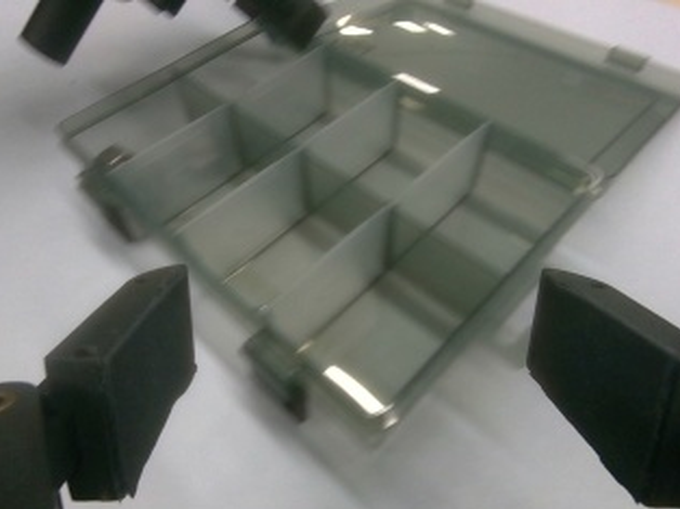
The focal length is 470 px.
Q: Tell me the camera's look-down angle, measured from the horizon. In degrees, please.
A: Roughly 54°
